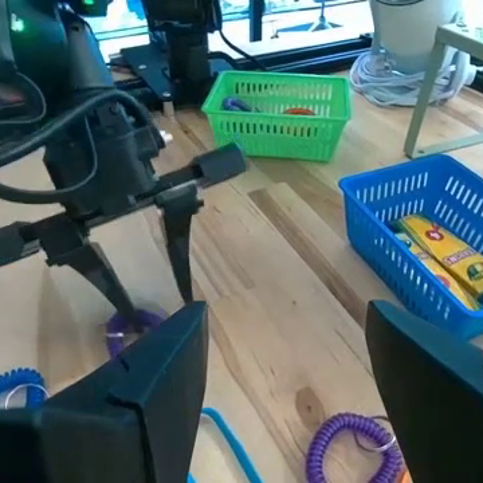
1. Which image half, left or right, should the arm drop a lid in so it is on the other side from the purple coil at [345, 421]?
Left.
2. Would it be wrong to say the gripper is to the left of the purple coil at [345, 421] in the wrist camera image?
No.
